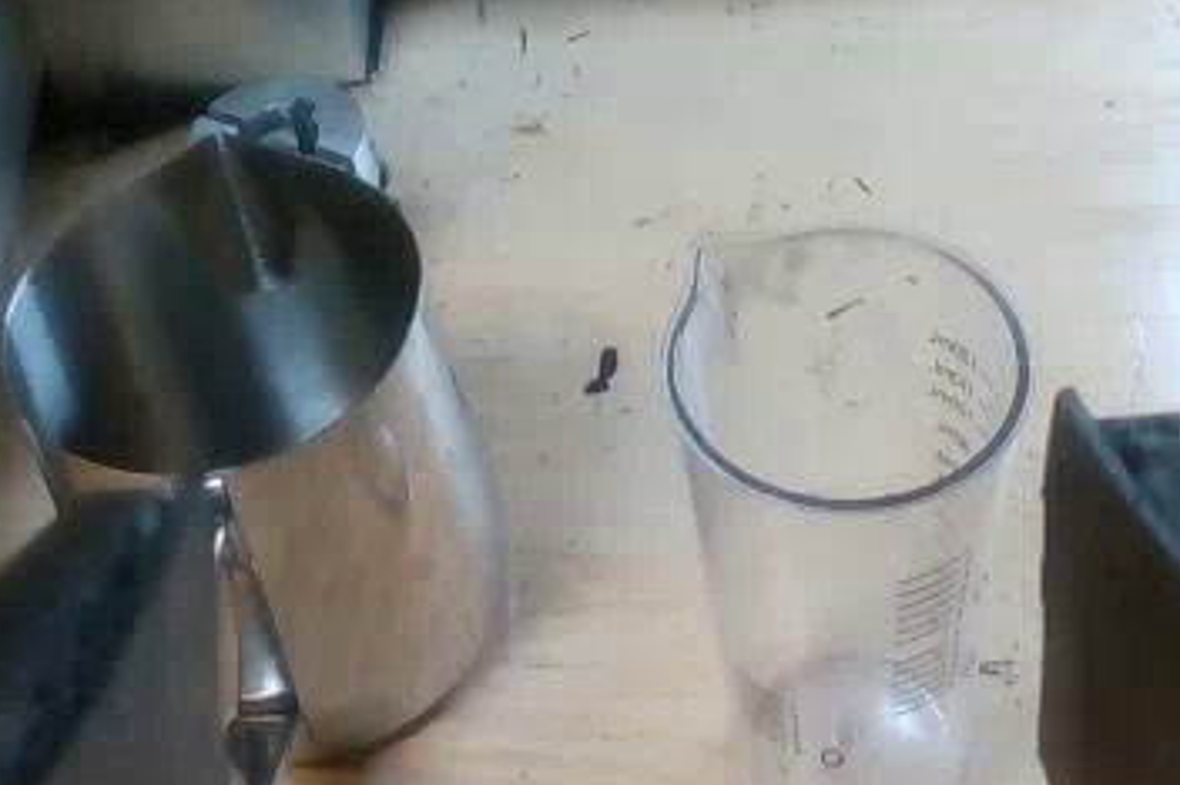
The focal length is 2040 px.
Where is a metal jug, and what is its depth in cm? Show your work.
Position in the image: (216, 337)
Edge pixels: (131, 184), (428, 705)
Size in the image = √((428 − 131)² + (705 − 184)²) = 600 px
Real size ≈ 11.2 cm
Distance = focal length × real size / size in the image = 2040 × 11.2 / 600 = 38.1 cm
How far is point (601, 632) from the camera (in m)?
0.40
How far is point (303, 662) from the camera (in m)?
0.36
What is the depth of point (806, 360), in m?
0.33
